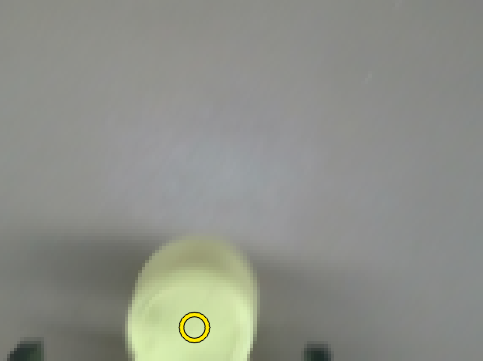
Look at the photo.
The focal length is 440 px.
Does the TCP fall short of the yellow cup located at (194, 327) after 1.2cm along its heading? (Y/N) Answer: Y.
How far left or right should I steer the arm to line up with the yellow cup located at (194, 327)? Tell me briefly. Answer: From here, 0.6cm right.
